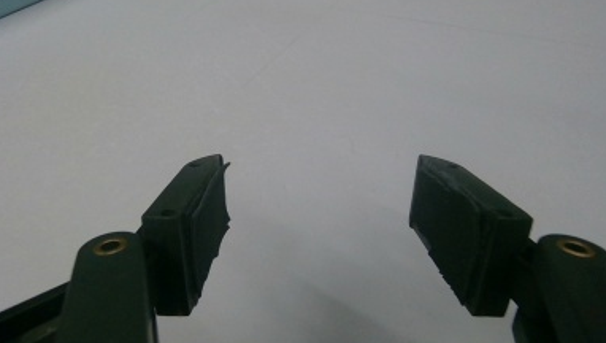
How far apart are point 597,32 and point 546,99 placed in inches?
3.73

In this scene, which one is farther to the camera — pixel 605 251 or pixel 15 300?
pixel 15 300

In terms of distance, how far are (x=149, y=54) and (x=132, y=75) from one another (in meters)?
0.029

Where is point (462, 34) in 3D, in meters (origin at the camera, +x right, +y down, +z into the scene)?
(0.118, -0.102, 0.258)

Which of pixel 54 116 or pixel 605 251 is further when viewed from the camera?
pixel 54 116

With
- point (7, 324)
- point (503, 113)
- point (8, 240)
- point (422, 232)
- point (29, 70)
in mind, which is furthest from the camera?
point (29, 70)

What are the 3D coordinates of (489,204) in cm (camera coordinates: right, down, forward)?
(3.9, 0.7, 7.3)

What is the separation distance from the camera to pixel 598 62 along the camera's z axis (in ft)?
0.724

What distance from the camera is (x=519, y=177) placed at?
165 millimetres

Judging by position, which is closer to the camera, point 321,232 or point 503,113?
point 321,232

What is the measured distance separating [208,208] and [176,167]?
0.112m

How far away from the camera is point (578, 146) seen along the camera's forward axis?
0.573 feet

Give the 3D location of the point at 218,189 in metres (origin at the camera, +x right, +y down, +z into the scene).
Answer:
(-0.022, 0.005, 0.090)

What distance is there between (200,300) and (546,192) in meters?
0.157

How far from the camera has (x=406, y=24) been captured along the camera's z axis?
0.902 feet

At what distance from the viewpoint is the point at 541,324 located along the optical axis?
0.204ft

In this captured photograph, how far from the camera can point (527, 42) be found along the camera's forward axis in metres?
0.244

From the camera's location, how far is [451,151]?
0.179 metres

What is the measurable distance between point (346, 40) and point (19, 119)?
0.236 metres

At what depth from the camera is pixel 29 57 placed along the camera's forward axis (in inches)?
11.10

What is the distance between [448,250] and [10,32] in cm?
42.4

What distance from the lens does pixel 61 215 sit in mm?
166

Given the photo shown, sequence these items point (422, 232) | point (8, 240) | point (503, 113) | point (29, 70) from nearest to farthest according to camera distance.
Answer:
point (422, 232) → point (8, 240) → point (503, 113) → point (29, 70)
